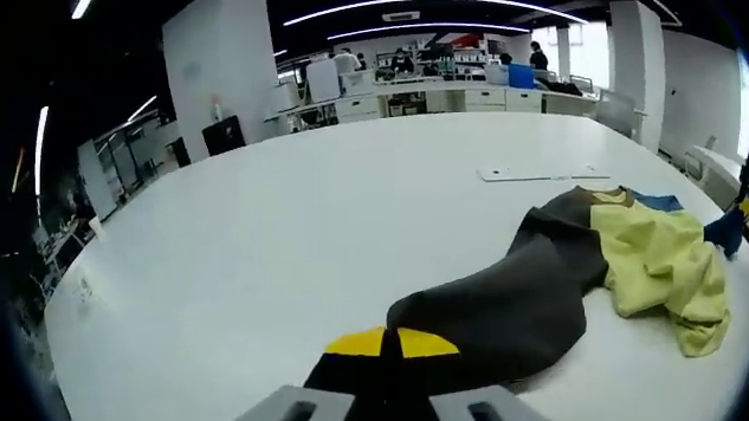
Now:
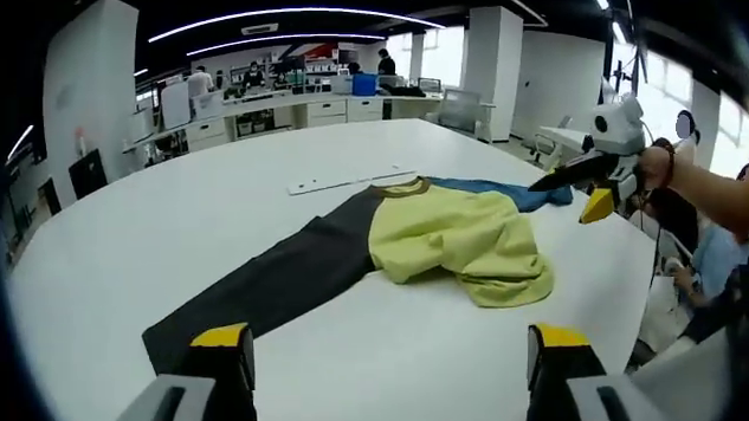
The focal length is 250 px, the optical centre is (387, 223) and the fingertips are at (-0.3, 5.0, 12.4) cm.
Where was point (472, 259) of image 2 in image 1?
[690, 297]
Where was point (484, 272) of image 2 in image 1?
[697, 316]
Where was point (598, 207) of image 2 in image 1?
out of view
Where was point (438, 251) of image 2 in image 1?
[666, 283]
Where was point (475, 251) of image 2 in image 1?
[693, 287]
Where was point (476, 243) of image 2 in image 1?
[695, 276]
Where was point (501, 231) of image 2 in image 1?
[708, 263]
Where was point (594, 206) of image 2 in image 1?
out of view
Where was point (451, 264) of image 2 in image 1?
[675, 302]
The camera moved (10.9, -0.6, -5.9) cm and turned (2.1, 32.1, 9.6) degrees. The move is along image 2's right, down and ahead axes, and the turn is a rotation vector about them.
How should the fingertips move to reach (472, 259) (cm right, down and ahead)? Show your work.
Match in image 1: (690, 297)
Lens distortion: too large to triangulate
Depth by eye ≈ 28.3 cm
Right of the camera ≈ 10.1 cm
Down from the camera ≈ 4.2 cm
From the fingertips = (right, down, depth) − fingertips = (10.1, 4.2, 28.3) − (-0.3, 5.0, 12.4) = (10.4, -0.8, 15.9) cm
Between the fingers? no
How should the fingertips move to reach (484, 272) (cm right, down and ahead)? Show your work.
Match in image 1: (697, 316)
Lens distortion: too large to triangulate
Depth by eye ≈ 27.0 cm
Right of the camera ≈ 11.2 cm
Down from the camera ≈ 5.6 cm
From the fingertips = (right, down, depth) − fingertips = (11.2, 5.6, 27.0) − (-0.3, 5.0, 12.4) = (11.5, 0.6, 14.6) cm
Between the fingers? no
